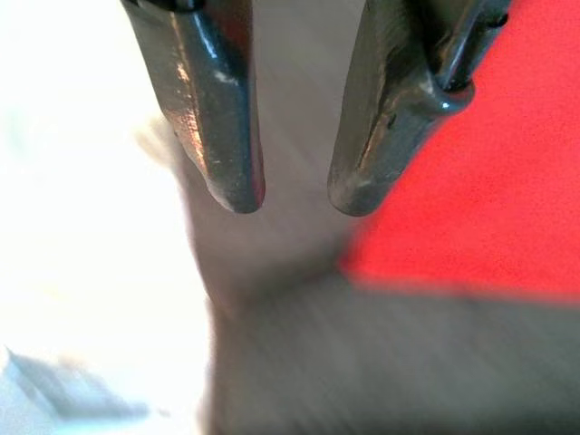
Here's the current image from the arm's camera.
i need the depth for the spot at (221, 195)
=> 3.3 in.
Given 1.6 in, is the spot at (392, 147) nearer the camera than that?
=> No.
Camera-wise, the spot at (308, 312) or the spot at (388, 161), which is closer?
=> The spot at (388, 161).
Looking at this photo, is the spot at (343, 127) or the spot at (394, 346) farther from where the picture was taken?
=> The spot at (394, 346).
